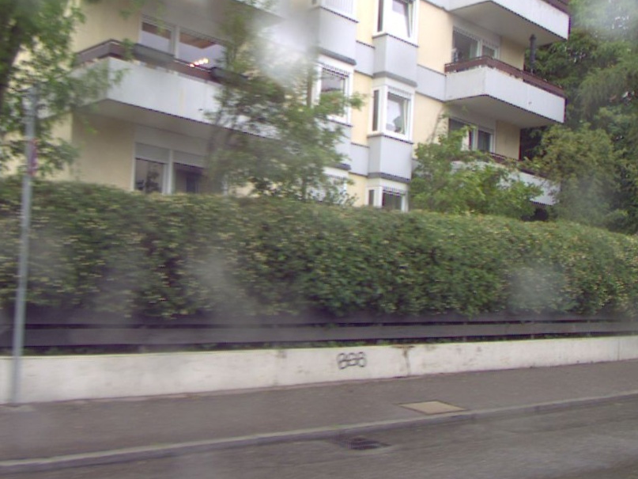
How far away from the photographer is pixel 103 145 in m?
16.4

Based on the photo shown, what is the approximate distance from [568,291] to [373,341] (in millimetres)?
5170

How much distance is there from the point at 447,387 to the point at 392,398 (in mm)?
1456

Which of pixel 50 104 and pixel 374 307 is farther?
pixel 374 307

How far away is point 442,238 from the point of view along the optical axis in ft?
40.8

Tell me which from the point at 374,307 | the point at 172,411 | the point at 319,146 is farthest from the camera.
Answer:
the point at 319,146

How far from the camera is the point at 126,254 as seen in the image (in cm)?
848

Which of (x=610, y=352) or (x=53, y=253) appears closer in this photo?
(x=53, y=253)

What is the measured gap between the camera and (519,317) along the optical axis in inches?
574

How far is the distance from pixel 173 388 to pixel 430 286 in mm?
4594

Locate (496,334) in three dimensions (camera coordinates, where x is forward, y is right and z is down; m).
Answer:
(13.97, 2.98, 1.58)

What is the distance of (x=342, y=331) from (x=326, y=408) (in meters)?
2.38

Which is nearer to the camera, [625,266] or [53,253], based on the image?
[53,253]

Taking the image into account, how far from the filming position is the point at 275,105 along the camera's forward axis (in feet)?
34.0

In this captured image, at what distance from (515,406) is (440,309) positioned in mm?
2461

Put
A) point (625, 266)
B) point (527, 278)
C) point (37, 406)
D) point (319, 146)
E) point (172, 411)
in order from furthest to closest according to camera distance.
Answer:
point (625, 266) → point (527, 278) → point (319, 146) → point (172, 411) → point (37, 406)

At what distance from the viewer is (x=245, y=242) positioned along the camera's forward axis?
9569 millimetres

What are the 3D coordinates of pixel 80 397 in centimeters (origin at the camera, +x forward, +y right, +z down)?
(819, -261, 166)

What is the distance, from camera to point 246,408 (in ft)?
31.9

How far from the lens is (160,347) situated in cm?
919

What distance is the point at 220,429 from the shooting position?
9519mm

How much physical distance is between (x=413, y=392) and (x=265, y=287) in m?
2.30

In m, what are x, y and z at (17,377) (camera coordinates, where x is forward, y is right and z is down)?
(7.77, -3.16, 1.39)
